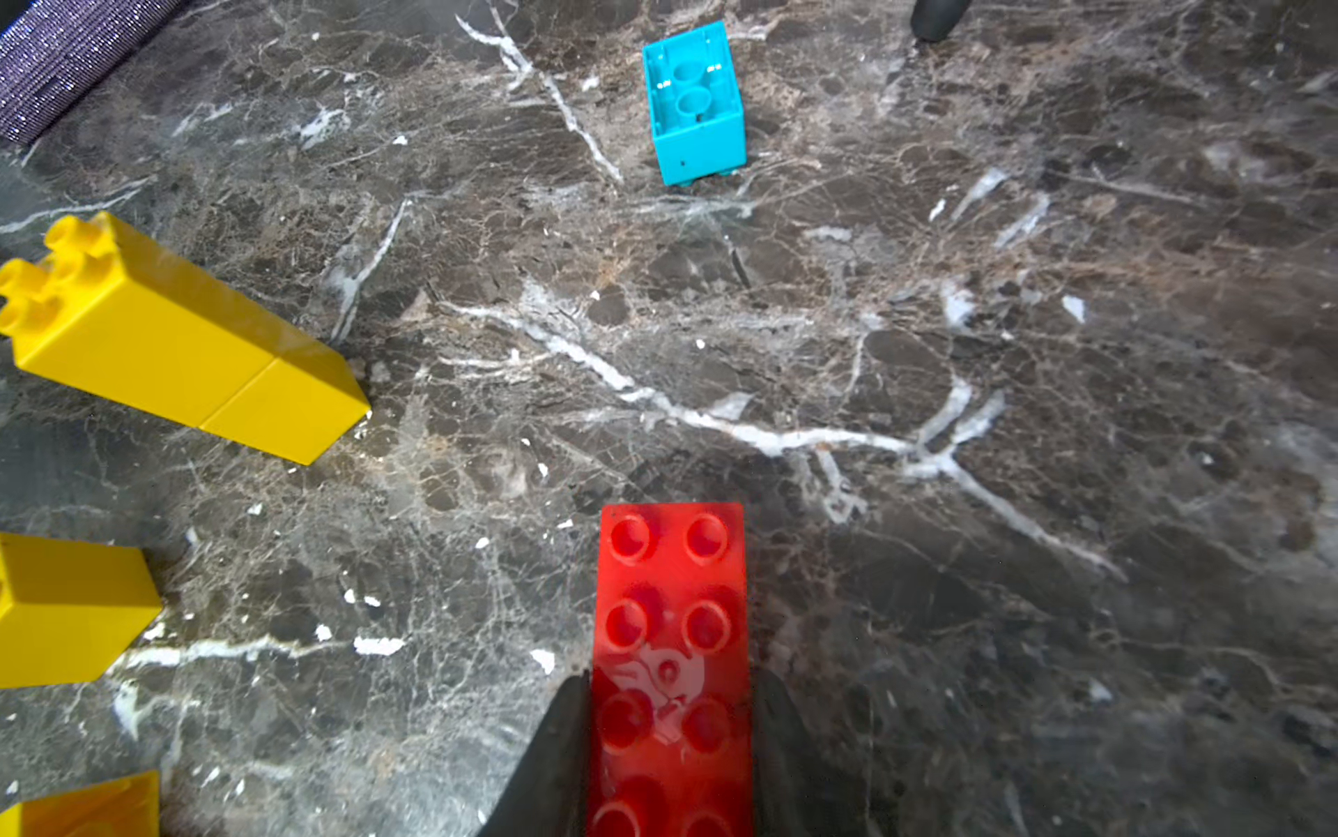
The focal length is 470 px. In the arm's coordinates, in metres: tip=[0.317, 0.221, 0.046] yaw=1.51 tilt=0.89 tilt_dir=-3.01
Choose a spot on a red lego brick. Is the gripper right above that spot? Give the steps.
Red lego brick: at (671, 730)
Where the gripper would land: (665, 698)
Offset right in the image ≈ 0.003 m
Offset up in the image ≈ -0.004 m
Image right, in the arm's axes = (cos(yaw), sin(yaw)) = (cos(1.51), sin(1.51)) = (0.061, 0.998)
Image up, in the arm's axes = (-sin(yaw), cos(yaw)) = (-0.998, 0.061)
Move = offset right × image right + offset up × image up = 0.003 × (0.061, 0.998) + (-0.004) × (-0.998, 0.061) = (0.004, 0.003) m
Target = tip + move = (0.317, 0.221) + (0.004, 0.003) = (0.321, 0.224) m
Distance to move = √(0.004² + 0.003²) = 0.005 m
Lined up (within 0.02 m)? 0.005 < 0.02, so yes
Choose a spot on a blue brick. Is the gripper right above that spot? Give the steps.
Blue brick: at (690, 62)
Where the gripper would land: (665, 698)
Offset right in the image ≈ 0.008 m
Offset up in the image ≈ 0.196 m
Image right, in the arm's axes = (cos(yaw), sin(yaw)) = (cos(1.51), sin(1.51)) = (0.061, 0.998)
Image up, in the arm's axes = (-sin(yaw), cos(yaw)) = (-0.998, 0.061)
Move = offset right × image right + offset up × image up = 0.008 × (0.061, 0.998) + 0.196 × (-0.998, 0.061) = (-0.195, 0.020) m
Target = tip + move = (0.317, 0.221) + (-0.195, 0.020) = (0.122, 0.241) m
Distance to move = √((-0.195)² + 0.020²) = 0.196 m
Lined up (within 0.02 m)? 0.196 ≥ 0.02, so no
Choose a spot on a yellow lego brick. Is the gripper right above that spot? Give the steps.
Yellow lego brick: at (113, 809)
Where the gripper would land: (665, 698)
Offset right in the image ≈ -0.174 m
Offset up in the image ≈ -0.034 m
Image right, in the arm's axes = (cos(yaw), sin(yaw)) = (cos(1.51), sin(1.51)) = (0.061, 0.998)
Image up, in the arm's axes = (-sin(yaw), cos(yaw)) = (-0.998, 0.061)
Move = offset right × image right + offset up × image up = -0.174 × (0.061, 0.998) + (-0.034) × (-0.998, 0.061) = (0.023, -0.176) m
Target = tip + move = (0.317, 0.221) + (0.023, -0.176) = (0.340, 0.045) m
Distance to move = √(0.023² + (-0.176)²) = 0.177 m
Lined up (within 0.02 m)? 0.177 ≥ 0.02, so no
